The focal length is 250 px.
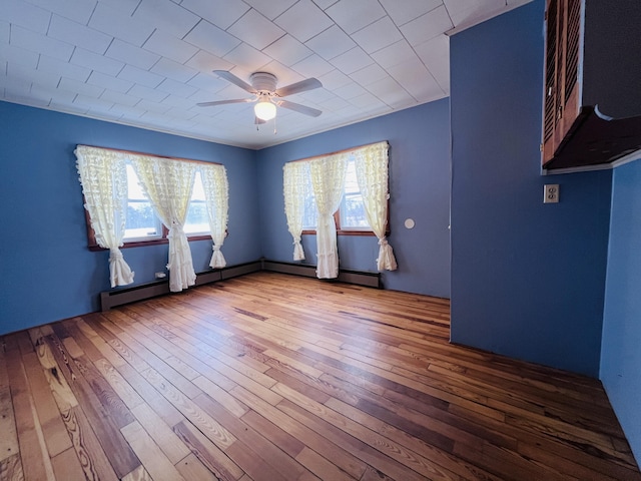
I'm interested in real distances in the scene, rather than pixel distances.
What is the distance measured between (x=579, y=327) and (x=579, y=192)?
0.91 meters

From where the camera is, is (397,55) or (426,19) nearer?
(426,19)

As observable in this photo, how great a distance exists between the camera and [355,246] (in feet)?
13.2

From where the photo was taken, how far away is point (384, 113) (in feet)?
11.4

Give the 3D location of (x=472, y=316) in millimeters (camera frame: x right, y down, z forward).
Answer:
(1271, 633, 2064)

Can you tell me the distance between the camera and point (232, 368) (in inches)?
76.3

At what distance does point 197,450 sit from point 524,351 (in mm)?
2272

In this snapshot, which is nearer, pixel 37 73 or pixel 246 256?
pixel 37 73

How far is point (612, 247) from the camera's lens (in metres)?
1.51

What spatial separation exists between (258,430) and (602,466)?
1.62 metres

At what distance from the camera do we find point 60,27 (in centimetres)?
171

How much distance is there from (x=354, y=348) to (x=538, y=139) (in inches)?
82.3

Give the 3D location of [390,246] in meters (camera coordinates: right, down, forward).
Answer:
(1.01, 0.08, 3.58)

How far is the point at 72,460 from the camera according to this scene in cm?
123

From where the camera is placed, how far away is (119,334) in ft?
8.47

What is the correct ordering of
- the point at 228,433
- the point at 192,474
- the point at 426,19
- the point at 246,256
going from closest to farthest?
the point at 192,474
the point at 228,433
the point at 426,19
the point at 246,256

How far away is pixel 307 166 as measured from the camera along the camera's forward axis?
4379 mm

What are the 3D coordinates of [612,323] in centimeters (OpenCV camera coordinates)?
(174, 49, 147)

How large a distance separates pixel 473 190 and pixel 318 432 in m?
2.01

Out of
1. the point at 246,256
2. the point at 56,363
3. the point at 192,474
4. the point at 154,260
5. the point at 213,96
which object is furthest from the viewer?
the point at 246,256

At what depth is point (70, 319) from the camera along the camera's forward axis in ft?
9.95

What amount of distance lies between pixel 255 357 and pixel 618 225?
2.60 meters

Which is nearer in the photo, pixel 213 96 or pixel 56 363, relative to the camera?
pixel 56 363
